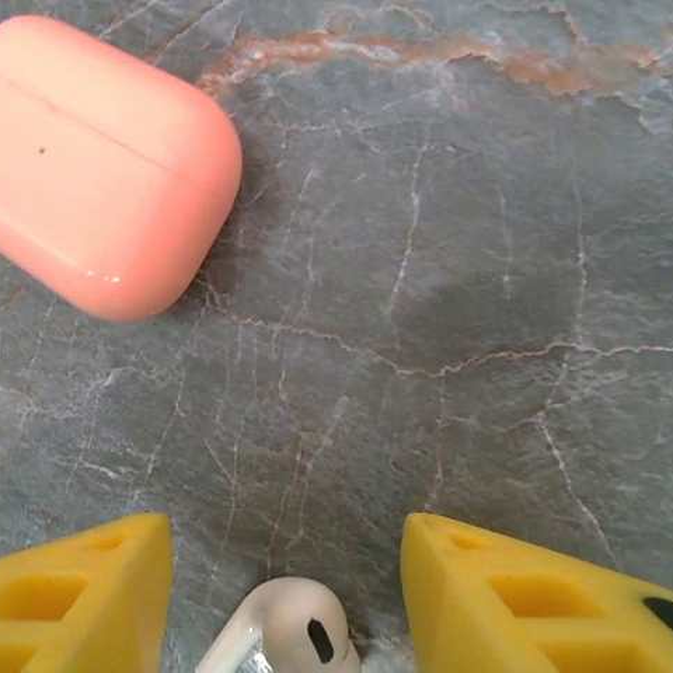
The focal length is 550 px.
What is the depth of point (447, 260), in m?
0.093
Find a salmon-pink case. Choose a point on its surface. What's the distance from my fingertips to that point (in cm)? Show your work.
Where the fingertips would meet: pixel (286, 538), depth: about 9.3 cm
Salmon-pink case: pixel (87, 161), depth: about 9.3 cm
Ahead = object depth - fingertip depth = 9.3 - 9.3 = 0.0 cm
Right of the fingertips: about -3.4 cm
Down from the fingertips: about -6.4 cm
Distance = sqrt(ahead^2 + right^2 + down^2) = sqrt(0.0^2 + (-3.4)^2 + (-6.4)^2) = 7.2 cm
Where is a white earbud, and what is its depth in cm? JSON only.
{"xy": [299, 620], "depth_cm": 8.7}
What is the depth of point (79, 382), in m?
0.117
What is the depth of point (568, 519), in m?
0.087
